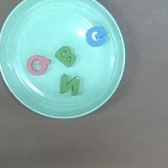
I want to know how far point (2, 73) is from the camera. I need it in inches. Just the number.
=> 21.3
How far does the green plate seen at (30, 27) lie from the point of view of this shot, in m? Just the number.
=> 0.553
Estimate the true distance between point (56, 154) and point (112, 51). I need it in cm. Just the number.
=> 20.2
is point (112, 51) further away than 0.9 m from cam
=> No
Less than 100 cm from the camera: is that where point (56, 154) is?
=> Yes
